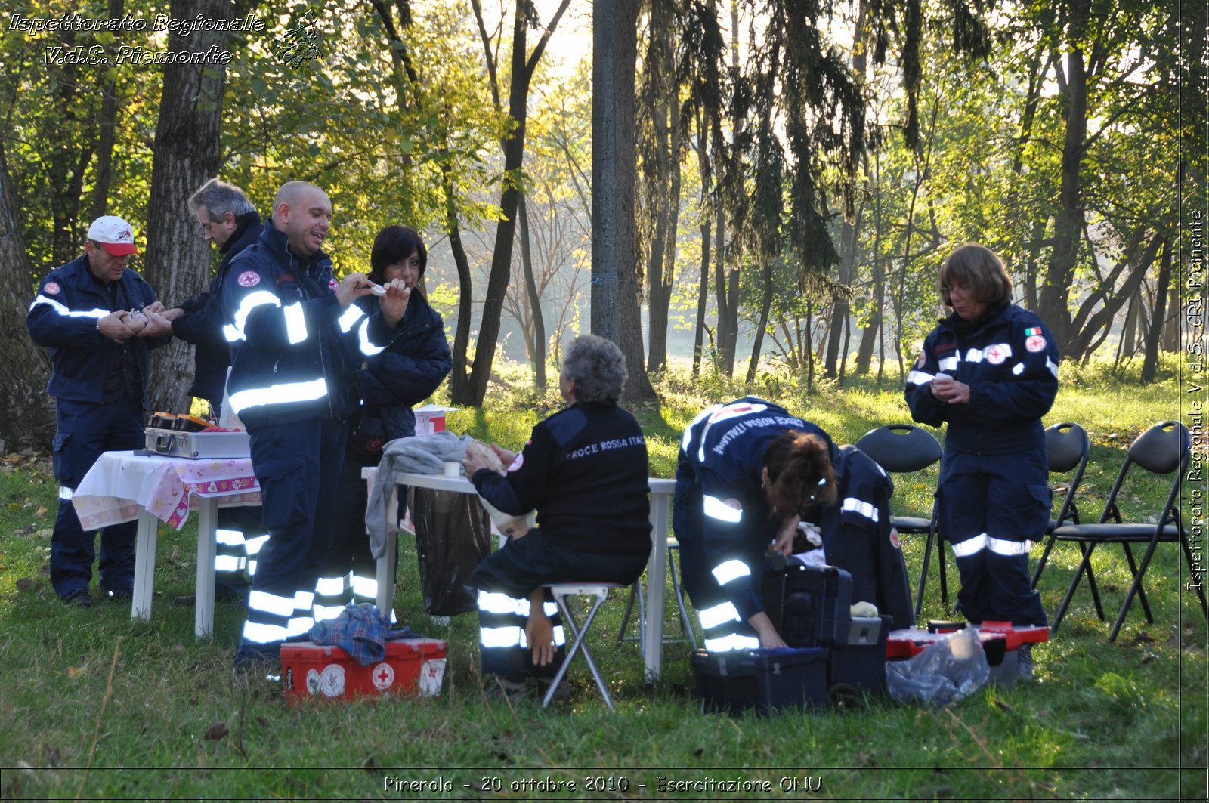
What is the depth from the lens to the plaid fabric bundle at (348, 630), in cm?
889.8
